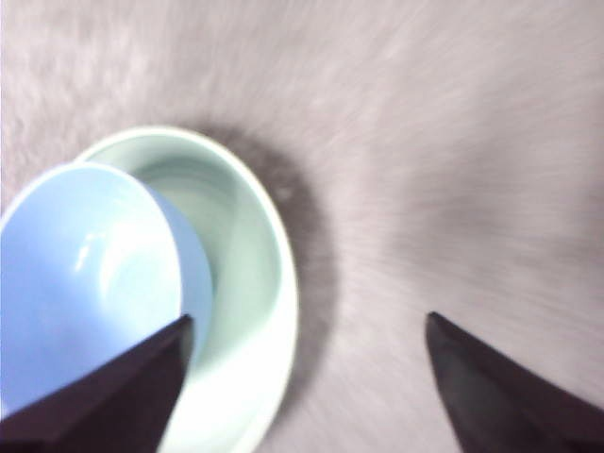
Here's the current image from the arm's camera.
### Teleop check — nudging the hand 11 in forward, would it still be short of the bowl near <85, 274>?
No

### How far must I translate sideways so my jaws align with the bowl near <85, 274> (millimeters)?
133 left

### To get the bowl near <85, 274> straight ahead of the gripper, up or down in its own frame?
down

